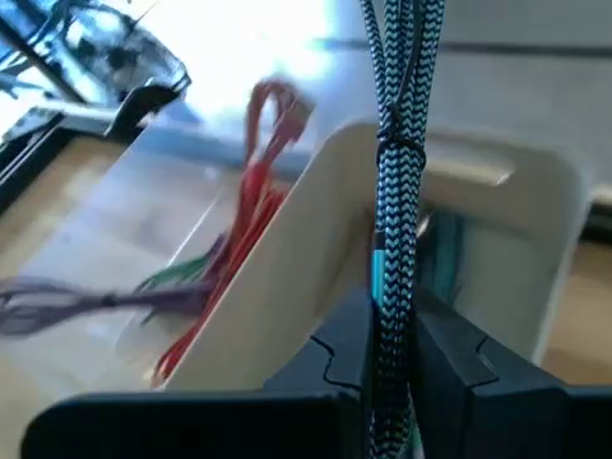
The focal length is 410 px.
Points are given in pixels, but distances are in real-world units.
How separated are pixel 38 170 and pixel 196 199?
238 millimetres

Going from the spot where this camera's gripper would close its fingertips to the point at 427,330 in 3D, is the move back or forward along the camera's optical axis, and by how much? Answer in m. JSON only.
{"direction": "back", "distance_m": 0.032}

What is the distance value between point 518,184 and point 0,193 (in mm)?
513

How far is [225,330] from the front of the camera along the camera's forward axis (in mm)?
208

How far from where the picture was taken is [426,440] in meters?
0.077

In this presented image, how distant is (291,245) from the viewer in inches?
9.23

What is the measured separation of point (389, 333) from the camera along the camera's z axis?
85 millimetres

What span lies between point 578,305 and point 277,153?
196 mm

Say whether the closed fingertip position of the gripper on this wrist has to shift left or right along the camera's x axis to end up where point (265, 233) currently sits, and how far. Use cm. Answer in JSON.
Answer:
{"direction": "left", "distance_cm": 4.3}

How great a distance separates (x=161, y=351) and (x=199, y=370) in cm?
11.8

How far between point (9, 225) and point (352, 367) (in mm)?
507

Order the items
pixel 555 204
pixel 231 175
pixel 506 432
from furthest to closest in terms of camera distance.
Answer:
pixel 231 175, pixel 555 204, pixel 506 432

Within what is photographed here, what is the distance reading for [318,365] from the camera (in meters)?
0.065

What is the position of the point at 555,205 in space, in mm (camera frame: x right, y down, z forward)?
(127, -12, 196)

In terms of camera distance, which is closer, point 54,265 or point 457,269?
point 457,269

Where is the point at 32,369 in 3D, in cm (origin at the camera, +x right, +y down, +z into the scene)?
(-20.9, 10.8, 33.9)

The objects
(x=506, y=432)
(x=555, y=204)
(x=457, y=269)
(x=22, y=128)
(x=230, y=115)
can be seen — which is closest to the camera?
(x=506, y=432)

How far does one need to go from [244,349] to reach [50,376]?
0.648 feet

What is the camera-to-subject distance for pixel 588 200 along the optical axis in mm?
167

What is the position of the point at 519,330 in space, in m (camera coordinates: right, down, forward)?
(0.117, 0.056, 0.214)

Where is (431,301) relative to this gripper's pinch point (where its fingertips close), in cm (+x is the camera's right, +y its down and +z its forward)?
(0.6, -0.3, -1.7)

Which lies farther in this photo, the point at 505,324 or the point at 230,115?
the point at 230,115

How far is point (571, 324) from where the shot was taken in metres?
0.212

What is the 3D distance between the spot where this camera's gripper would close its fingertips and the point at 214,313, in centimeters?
11.7

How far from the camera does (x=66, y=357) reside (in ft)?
1.094

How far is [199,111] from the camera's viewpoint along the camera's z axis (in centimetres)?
45.4

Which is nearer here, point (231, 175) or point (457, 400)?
point (457, 400)
